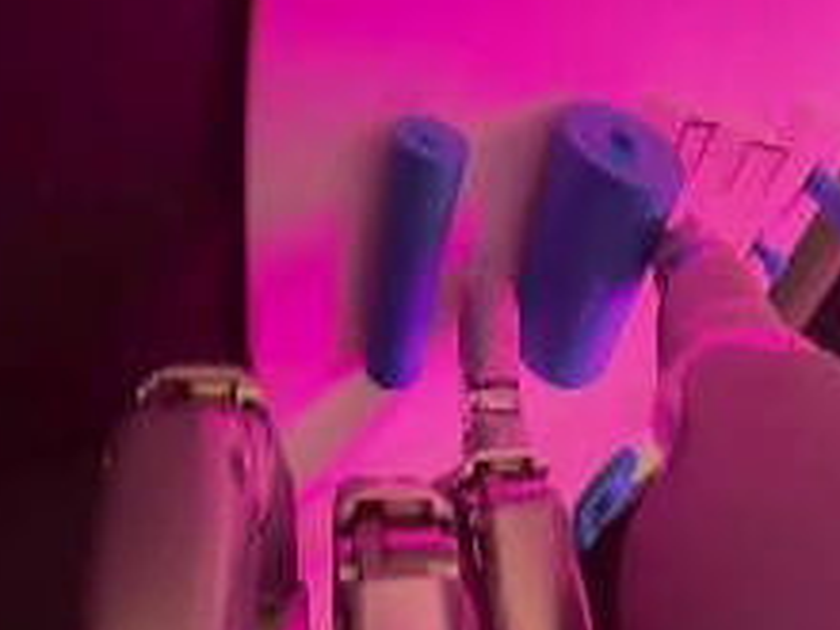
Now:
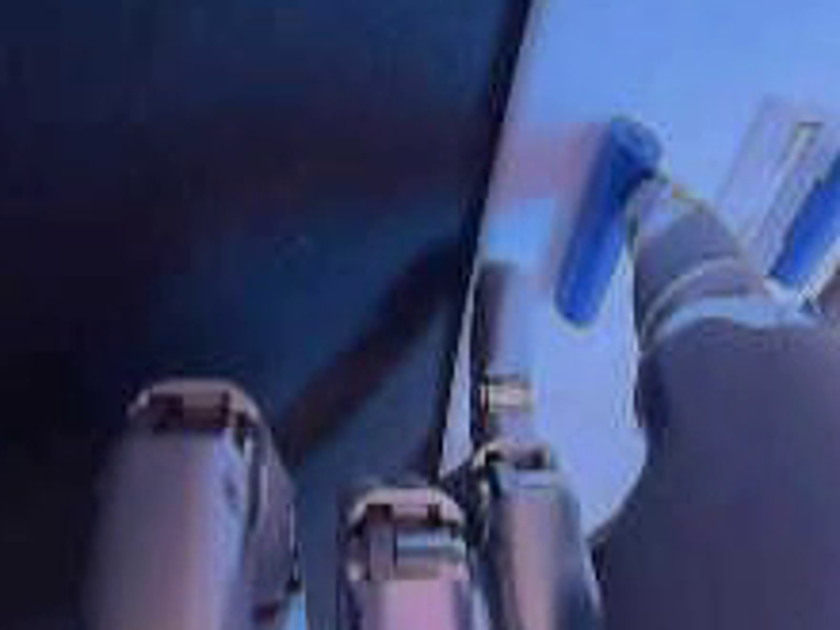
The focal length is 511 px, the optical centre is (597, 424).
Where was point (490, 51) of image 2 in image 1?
[211, 39]
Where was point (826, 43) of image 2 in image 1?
[723, 29]
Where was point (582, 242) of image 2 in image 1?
[383, 282]
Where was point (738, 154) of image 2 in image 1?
hidden
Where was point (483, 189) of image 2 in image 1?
[239, 222]
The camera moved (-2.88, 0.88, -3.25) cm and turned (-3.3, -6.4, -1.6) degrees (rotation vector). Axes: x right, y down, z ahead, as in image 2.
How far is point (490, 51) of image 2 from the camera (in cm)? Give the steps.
Match in image 1: (211, 39)
Lens distortion: too large to triangulate
Depth ≈ 9.1 cm
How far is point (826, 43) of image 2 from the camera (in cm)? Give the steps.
Match in image 1: (723, 29)
Lens distortion: too large to triangulate
Depth ≈ 16.3 cm
